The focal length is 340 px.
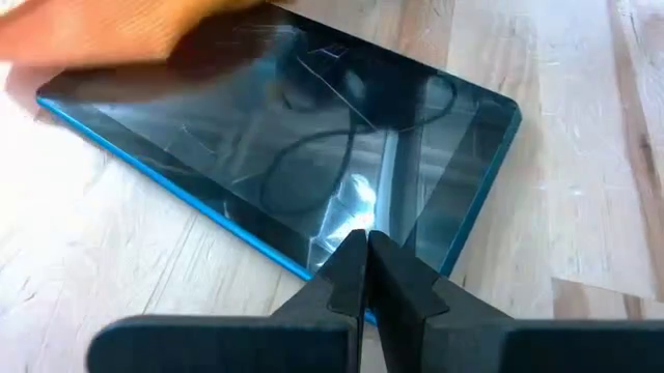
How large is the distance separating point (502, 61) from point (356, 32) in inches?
2.72

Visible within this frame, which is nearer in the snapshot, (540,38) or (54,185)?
(54,185)

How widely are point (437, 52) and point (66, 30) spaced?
164 mm

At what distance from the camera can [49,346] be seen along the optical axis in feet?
0.330

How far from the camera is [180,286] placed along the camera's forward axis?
108 mm

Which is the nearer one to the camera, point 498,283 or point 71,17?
point 498,283

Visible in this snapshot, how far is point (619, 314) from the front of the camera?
0.102 metres

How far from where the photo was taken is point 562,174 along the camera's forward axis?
0.403 ft

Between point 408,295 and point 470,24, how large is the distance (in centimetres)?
14.7

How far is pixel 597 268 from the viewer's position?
0.108 metres

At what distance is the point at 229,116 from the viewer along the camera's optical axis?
135 mm

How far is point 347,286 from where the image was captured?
69mm

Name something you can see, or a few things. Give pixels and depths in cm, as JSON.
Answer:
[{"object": "tablet", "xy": [301, 177], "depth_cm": 12.2}]

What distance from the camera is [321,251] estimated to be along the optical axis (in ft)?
0.361

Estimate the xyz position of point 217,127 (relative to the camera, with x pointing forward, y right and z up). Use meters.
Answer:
(0.132, -0.046, 0.024)

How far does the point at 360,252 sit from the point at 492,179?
63 mm

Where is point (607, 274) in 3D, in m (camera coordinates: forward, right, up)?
(0.108, 0.088, -0.027)

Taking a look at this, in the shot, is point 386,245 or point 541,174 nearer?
point 386,245
